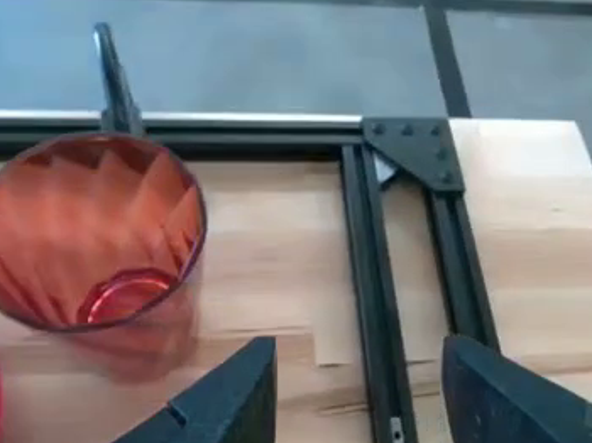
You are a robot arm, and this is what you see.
### The orange ribbed cup at pixel <87, 235> left of the gripper?
1: No 2: Yes
2

### How far ahead of the fingertips is the orange ribbed cup at pixel <87, 235>, measured along the gripper's pointing direction?
1: 77.2 centimetres 2: 7.4 centimetres 3: 16.2 centimetres 4: 35.3 centimetres
3

